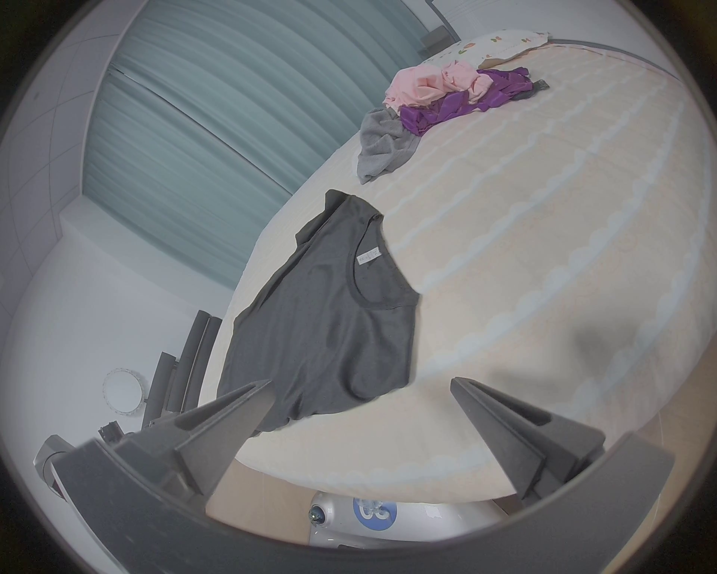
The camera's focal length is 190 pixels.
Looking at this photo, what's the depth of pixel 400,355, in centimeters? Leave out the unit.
17.0

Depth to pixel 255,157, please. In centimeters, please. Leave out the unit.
128.2

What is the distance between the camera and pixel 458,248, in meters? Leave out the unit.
0.185

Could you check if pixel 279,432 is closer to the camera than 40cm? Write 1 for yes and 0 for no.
1

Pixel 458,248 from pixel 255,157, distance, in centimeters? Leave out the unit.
176.5

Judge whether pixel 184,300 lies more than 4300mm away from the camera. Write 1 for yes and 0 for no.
0

